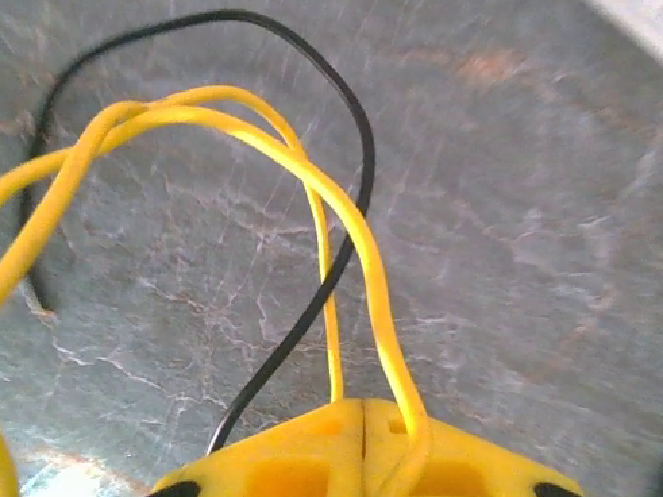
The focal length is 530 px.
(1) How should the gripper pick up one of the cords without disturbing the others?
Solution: Grip it gently away from the crossings
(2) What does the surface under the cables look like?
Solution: Grey, stone-like, with pale veins
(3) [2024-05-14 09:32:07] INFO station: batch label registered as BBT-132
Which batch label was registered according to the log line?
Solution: The registered batch label was BBT-132.
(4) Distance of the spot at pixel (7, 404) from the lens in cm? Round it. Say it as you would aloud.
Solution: Seventeen centimetres.
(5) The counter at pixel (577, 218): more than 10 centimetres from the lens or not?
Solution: Yes.
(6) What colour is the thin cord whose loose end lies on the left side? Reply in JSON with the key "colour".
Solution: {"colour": "black"}
